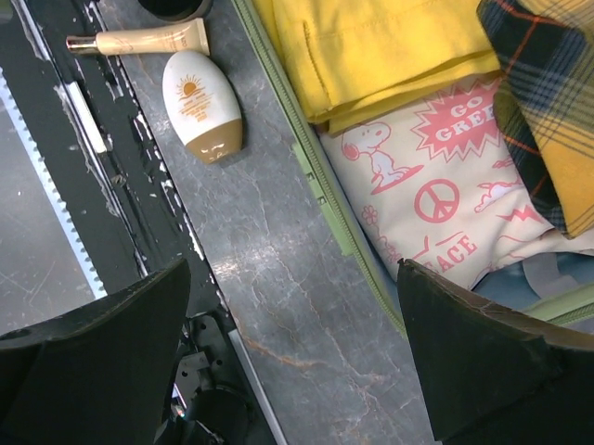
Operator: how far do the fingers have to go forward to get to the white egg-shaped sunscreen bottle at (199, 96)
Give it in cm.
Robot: 19.5cm
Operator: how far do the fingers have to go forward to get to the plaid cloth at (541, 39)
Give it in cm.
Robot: 9.6cm
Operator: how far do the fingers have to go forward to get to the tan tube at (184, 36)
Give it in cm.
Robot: 23.9cm
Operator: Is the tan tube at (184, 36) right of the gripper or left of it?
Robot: Left
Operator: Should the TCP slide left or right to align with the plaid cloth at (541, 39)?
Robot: Right
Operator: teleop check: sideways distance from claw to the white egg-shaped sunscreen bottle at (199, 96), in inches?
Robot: 3.2in left
